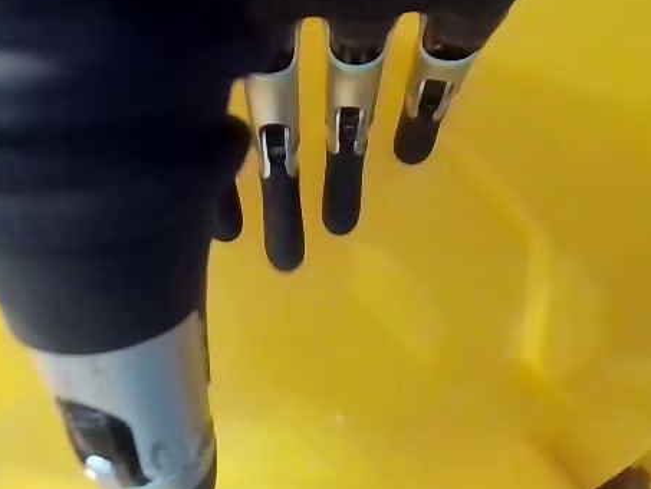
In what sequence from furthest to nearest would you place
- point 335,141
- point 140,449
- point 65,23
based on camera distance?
point 335,141 > point 140,449 > point 65,23

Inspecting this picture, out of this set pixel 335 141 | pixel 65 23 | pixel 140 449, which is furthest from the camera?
pixel 335 141

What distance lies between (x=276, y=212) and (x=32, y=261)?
0.324ft

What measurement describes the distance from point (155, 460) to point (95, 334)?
0.029m

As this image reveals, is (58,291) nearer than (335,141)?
Yes

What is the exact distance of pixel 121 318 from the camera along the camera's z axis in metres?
0.061

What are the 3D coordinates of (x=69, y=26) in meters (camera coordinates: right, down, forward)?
(-0.028, -0.023, 0.045)

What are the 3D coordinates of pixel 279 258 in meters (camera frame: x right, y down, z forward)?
(-0.017, 0.005, 0.158)

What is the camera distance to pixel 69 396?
65mm

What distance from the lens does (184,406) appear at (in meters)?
0.076

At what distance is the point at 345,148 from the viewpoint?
140mm

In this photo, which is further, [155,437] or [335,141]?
[335,141]

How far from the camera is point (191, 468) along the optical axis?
0.266 feet

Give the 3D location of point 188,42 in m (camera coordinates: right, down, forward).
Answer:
(-0.015, -0.023, 0.048)

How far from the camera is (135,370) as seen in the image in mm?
67

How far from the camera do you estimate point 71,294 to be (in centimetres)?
5.7

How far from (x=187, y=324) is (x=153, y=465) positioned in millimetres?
28

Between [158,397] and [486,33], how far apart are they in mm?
100

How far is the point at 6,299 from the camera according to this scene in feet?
0.190

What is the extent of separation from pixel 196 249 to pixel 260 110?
0.237ft

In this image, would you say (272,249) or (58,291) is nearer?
(58,291)

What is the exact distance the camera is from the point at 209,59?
4.9 cm
